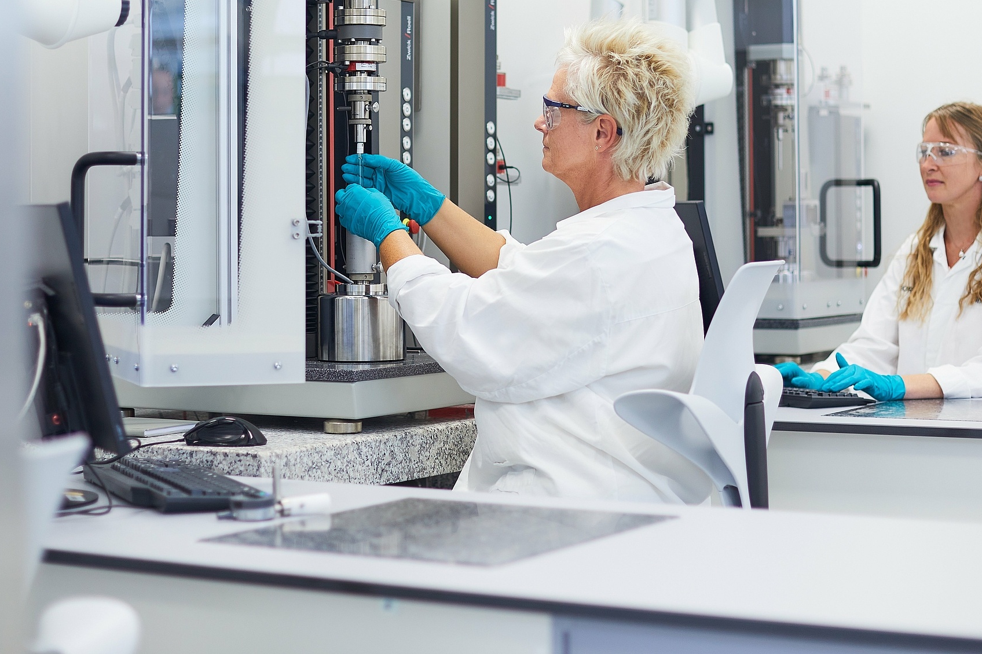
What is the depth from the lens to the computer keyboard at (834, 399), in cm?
287.7
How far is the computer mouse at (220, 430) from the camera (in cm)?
218.2
